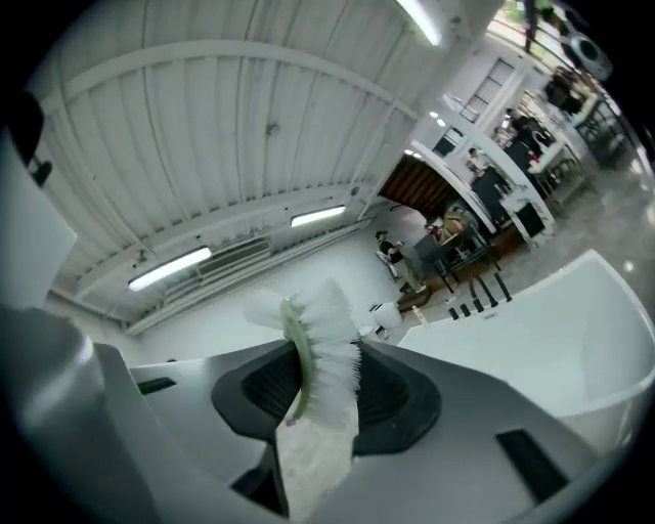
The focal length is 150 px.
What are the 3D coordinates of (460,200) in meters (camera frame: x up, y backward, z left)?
(1.345, -2.589, -2.824)

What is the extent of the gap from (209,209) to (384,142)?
9.492 feet

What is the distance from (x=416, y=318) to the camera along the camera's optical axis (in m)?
2.687

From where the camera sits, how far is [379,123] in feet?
5.935

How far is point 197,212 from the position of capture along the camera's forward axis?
139.8 cm

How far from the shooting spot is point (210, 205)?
1454mm

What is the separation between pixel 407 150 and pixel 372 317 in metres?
3.782

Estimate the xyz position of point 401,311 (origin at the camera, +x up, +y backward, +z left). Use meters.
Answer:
(-1.173, -3.403, -1.751)

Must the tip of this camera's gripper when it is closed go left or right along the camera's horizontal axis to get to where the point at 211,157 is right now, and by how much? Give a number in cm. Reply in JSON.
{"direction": "left", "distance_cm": 107.0}

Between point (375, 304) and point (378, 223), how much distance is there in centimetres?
268.0

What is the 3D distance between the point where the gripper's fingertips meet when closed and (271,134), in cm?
181.3

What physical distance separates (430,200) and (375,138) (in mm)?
2711

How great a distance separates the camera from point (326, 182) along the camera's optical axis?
243.1cm

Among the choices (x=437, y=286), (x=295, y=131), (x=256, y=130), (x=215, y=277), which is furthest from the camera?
(x=437, y=286)

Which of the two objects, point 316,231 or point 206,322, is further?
point 316,231

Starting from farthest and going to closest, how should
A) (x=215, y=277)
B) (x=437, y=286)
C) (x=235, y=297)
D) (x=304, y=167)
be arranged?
(x=437, y=286), (x=235, y=297), (x=215, y=277), (x=304, y=167)

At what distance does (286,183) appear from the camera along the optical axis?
1.947 meters

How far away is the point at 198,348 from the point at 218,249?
1.747 metres

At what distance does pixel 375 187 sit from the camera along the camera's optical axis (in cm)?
313.6

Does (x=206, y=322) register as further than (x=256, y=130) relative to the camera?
Yes

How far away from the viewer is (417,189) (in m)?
3.433

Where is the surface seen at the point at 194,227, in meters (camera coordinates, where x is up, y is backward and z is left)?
(0.390, -1.384, 1.486)

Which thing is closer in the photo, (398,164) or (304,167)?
(304,167)

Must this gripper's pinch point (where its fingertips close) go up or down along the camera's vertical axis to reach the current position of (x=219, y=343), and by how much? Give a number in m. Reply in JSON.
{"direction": "down", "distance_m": 1.319}

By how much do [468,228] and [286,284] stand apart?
3.449 metres

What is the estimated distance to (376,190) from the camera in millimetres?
3220

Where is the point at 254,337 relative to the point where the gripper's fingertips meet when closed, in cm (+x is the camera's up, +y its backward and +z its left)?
(-124.9, -228.6, 128.5)
